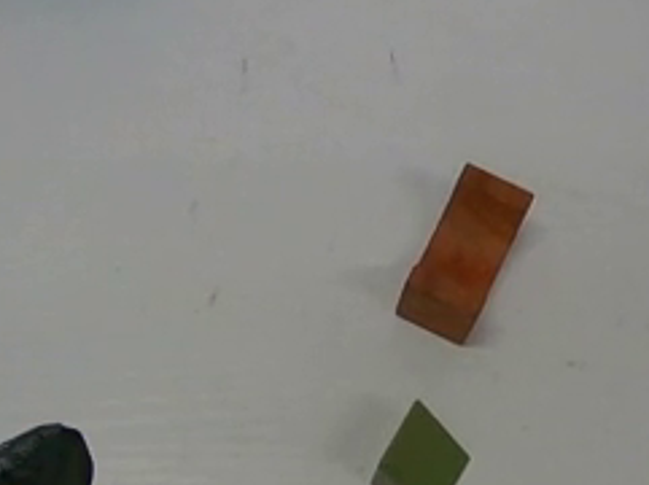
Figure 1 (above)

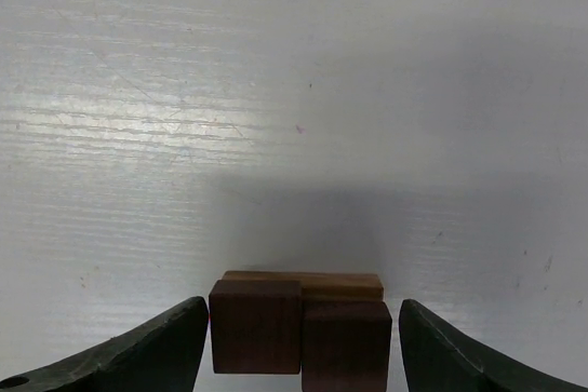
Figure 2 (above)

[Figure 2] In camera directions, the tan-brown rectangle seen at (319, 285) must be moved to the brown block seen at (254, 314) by 2cm left, 1cm down and 2cm back.
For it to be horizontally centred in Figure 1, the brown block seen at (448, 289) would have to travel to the left.
